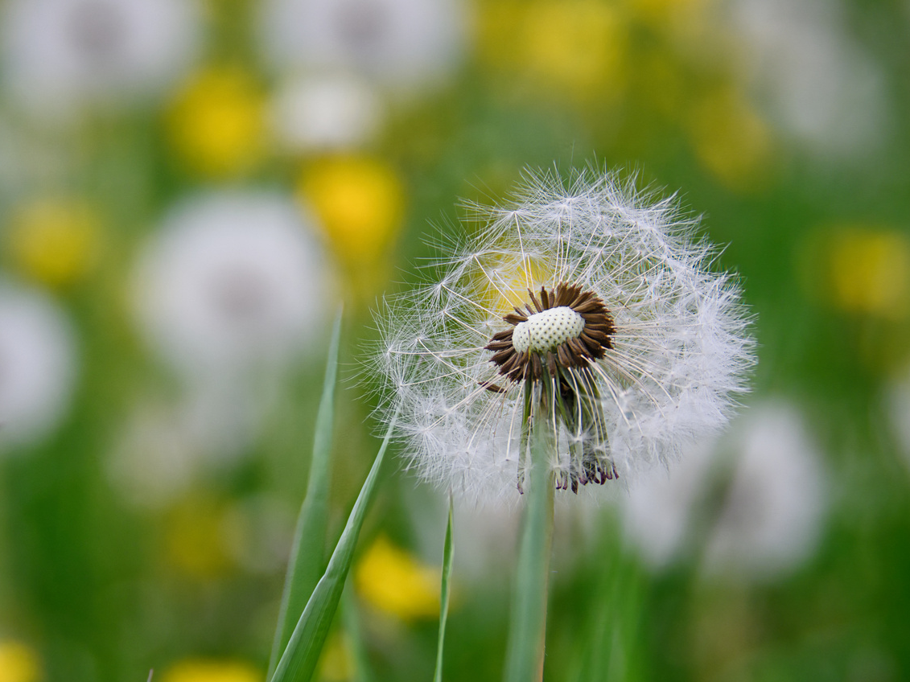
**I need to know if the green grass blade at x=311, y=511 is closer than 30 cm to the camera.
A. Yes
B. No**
A.

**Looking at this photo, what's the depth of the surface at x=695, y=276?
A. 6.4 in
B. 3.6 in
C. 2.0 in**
A.

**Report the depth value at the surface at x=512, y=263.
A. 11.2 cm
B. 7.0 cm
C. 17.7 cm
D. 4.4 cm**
C.

